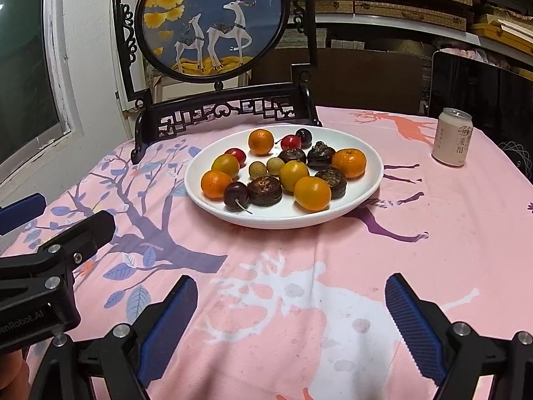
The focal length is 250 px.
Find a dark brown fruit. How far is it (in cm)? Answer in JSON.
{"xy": [265, 190], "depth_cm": 27.8}
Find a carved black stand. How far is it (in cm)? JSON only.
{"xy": [281, 101], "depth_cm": 50.0}
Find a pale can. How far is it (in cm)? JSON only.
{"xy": [456, 124], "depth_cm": 32.7}
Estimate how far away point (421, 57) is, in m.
0.875
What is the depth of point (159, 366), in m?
0.067
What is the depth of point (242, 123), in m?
0.521
